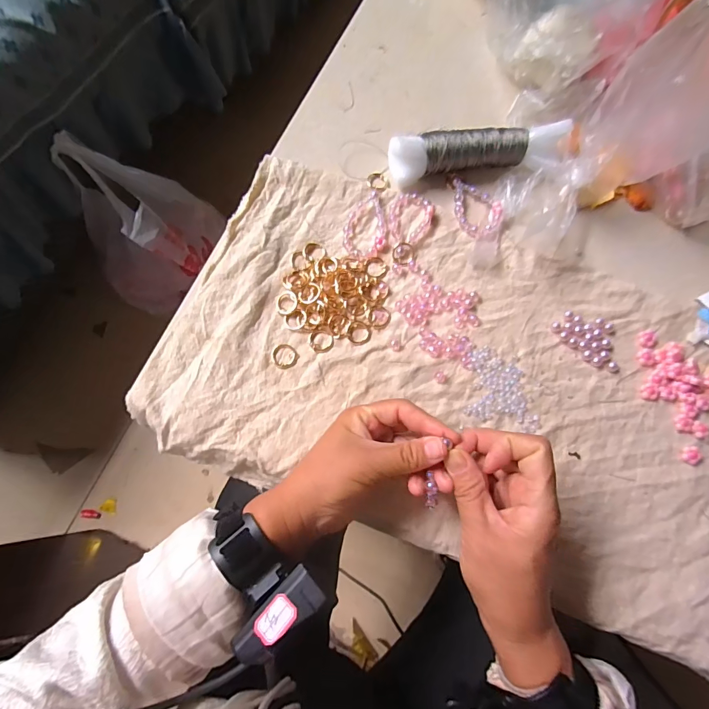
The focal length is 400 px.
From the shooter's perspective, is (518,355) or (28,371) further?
(28,371)

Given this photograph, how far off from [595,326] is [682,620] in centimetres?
25.0

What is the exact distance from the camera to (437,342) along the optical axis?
377 mm

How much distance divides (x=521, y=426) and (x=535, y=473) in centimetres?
10.8

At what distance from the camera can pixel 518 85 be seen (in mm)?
455

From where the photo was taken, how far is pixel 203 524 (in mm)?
296

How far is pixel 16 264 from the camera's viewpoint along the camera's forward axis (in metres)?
0.737

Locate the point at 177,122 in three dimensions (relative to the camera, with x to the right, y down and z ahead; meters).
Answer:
(-0.387, -0.508, 0.874)

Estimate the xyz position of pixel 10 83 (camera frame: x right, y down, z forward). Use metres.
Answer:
(-0.514, -0.405, 0.598)

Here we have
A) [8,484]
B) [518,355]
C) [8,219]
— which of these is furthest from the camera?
[8,484]

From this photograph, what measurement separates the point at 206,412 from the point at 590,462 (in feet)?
1.128

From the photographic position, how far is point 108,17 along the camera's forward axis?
67.6cm

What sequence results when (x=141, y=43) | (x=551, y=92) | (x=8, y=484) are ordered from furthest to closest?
1. (x=8, y=484)
2. (x=141, y=43)
3. (x=551, y=92)

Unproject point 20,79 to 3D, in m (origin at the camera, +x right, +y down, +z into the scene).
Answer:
(-0.506, -0.417, 0.606)

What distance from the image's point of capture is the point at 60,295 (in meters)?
0.861

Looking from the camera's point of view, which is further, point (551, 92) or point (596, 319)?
point (551, 92)

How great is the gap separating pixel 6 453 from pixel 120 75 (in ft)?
2.621

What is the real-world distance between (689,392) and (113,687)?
0.498m

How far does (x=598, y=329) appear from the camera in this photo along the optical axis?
38.0cm

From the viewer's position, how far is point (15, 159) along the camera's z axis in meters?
0.637

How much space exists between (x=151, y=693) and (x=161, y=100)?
3.214 feet

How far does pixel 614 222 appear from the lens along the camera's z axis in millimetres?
422

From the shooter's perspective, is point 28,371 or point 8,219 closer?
point 8,219
